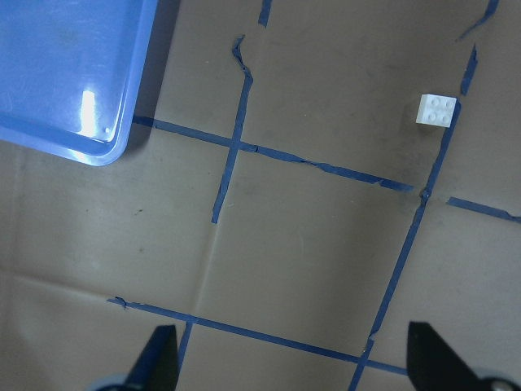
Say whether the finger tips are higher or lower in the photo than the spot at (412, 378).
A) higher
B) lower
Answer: A) higher
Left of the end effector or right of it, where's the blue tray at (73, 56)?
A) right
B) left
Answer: B) left
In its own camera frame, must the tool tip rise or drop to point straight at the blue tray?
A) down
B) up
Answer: B) up
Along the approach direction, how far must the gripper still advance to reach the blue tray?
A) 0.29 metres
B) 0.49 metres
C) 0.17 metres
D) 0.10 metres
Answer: A) 0.29 metres
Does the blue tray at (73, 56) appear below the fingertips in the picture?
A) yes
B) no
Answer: B) no
